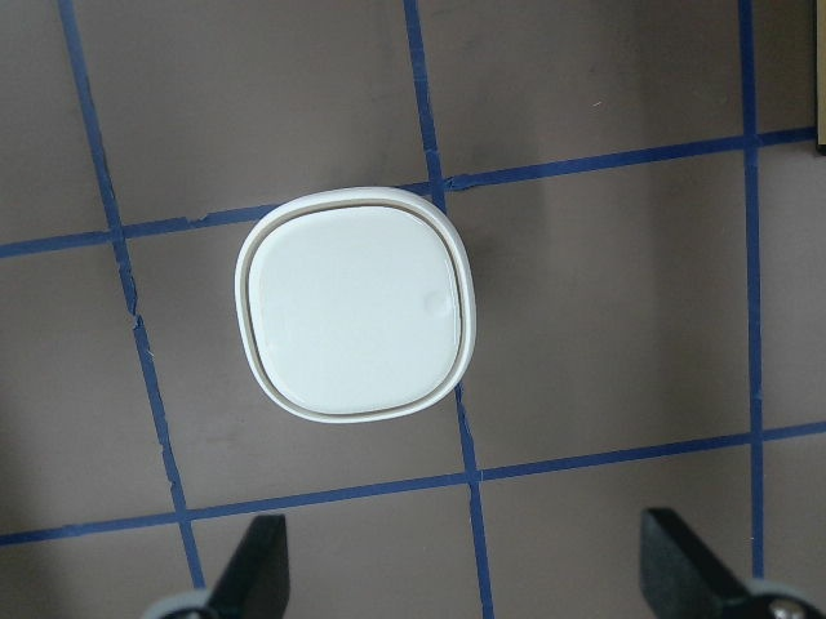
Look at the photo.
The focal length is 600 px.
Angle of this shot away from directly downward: 12 deg
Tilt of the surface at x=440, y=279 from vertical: 88 deg
